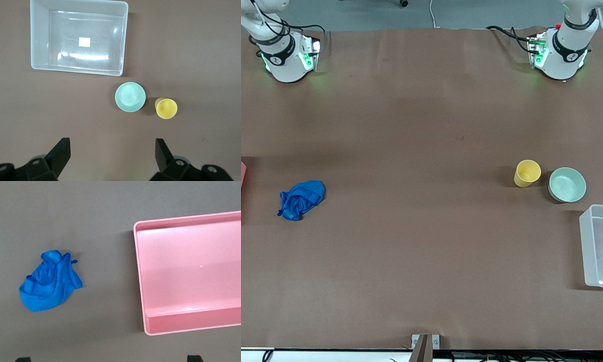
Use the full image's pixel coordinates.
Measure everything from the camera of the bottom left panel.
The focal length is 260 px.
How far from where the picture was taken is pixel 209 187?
0.61m

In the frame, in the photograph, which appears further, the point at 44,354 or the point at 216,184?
the point at 44,354

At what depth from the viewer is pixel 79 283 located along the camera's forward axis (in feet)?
2.09

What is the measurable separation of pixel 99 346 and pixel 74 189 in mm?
390

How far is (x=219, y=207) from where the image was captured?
0.62 m

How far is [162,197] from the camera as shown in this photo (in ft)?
2.03

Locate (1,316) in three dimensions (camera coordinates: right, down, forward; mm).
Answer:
(-296, 111, 663)

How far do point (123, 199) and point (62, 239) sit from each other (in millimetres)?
176

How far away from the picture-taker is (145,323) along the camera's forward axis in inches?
22.57

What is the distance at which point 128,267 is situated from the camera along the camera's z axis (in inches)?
25.22

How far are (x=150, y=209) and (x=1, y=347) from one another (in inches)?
19.86

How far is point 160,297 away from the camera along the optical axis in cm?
64.5

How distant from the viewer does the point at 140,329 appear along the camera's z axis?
65.8 cm

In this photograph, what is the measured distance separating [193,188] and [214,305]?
0.945 ft

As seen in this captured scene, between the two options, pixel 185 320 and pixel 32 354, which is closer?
pixel 185 320

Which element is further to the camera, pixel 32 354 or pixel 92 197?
pixel 32 354

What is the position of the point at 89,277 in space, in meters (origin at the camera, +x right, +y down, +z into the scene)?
(-0.076, 0.016, 0.648)

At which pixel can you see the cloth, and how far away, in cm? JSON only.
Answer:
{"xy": [49, 282], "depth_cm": 62.8}
